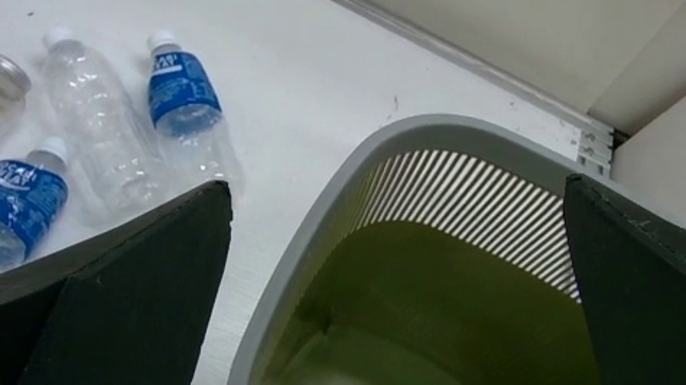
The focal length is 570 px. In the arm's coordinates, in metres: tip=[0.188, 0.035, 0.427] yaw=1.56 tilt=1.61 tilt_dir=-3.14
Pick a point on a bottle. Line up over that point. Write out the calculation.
Bottle: pixel (12, 205)
Where the gripper would land: below the picture
Gap right in the picture ~ -0.208 m
Gap up in the picture ~ 0.165 m
Picture right, in the arm's axes = (cos(yaw), sin(yaw)) = (cos(1.56), sin(1.56)) = (0.011, 1.000)
Picture up, in the arm's axes = (-sin(yaw), cos(yaw)) = (-1.000, 0.011)
Move = gap right * picture right + gap up * picture up = -0.208 * (0.011, 1.000) + 0.165 * (-1.000, 0.011) = (-0.167, -0.206) m
Target = tip + move = (0.188, 0.035) + (-0.167, -0.206) = (0.021, -0.171) m
Distance to move = sqrt((-0.167)**2 + (-0.206)**2) = 0.265 m
Lined up already (within 0.02 m)? 0.265 >= 0.02, so no
